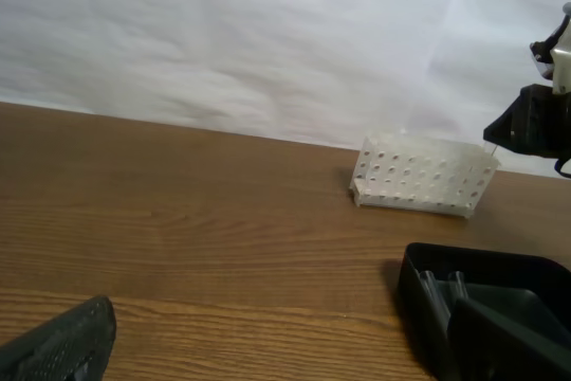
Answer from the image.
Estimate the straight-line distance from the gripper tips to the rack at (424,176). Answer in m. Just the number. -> 0.421
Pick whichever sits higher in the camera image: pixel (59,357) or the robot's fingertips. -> the robot's fingertips
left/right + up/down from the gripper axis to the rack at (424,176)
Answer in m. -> right 0.187; down 0.113
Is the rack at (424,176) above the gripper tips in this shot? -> yes
